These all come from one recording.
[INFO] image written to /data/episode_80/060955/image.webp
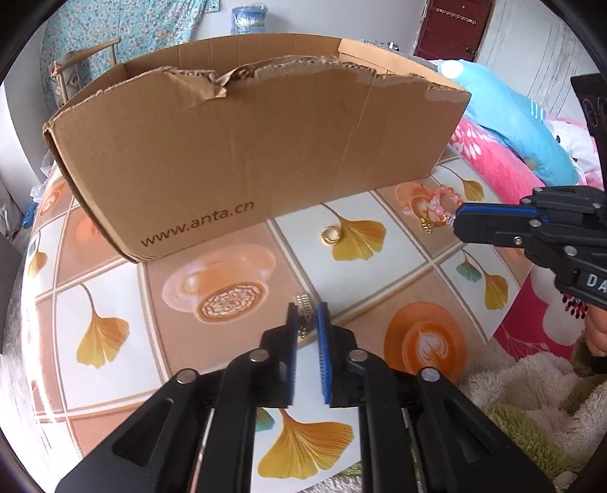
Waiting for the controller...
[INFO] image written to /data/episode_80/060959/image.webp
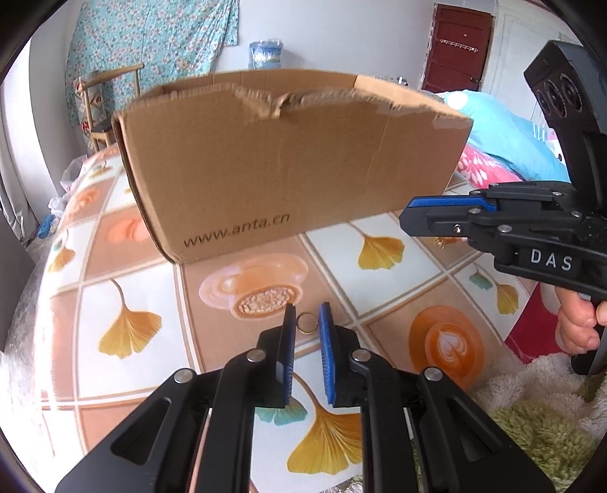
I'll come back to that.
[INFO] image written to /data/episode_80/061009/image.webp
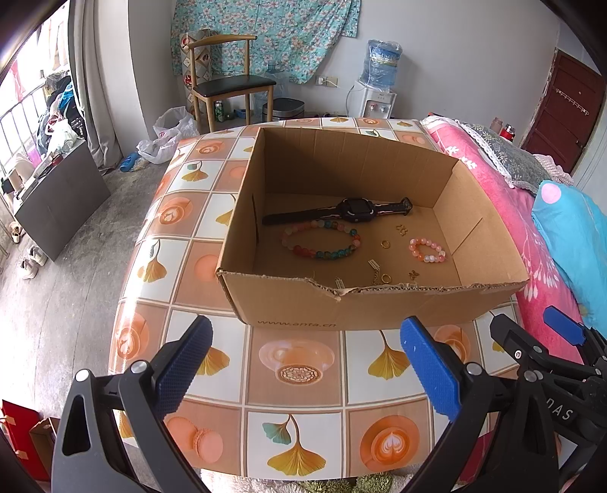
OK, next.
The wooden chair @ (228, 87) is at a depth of 92 cm.
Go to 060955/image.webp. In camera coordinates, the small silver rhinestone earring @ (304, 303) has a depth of 13 cm.
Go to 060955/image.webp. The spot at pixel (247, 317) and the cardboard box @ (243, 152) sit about 9 cm from each other.
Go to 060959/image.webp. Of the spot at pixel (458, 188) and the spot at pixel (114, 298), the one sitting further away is the spot at pixel (458, 188).
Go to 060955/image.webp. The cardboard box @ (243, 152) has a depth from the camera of 11 cm.
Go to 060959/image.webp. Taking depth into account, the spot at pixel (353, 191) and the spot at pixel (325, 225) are 4 cm apart.
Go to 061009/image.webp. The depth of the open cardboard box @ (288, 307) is 18 cm.
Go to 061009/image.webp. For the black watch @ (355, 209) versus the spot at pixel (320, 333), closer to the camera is the spot at pixel (320, 333).
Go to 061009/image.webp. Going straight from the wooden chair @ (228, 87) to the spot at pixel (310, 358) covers 125 cm.
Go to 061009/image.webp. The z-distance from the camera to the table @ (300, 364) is 21 cm.
